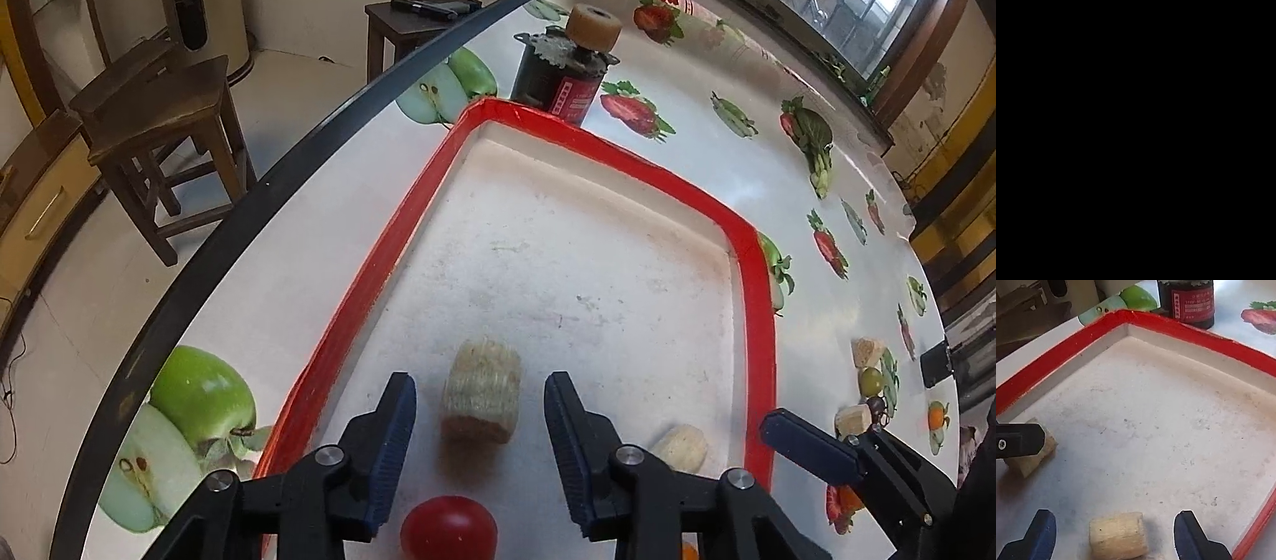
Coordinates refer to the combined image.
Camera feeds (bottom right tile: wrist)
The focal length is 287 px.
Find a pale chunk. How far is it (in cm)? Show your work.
Pixel: (1119, 537)
Edges: (1089, 541), (1146, 533)
Size in pixels = √((1146 − 1089)² + (541 − 533)²) = 58 px
True size ≈ 2.8 cm
Depth = focal length × true size ÷ size in pixels = 287 × 2.8 ÷ 58 = 13.9 cm
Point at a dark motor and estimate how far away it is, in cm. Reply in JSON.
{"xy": [1188, 297], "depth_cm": 23.9}
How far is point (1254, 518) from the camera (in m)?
0.142
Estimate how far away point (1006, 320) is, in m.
1.132
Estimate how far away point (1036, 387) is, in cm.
23.9
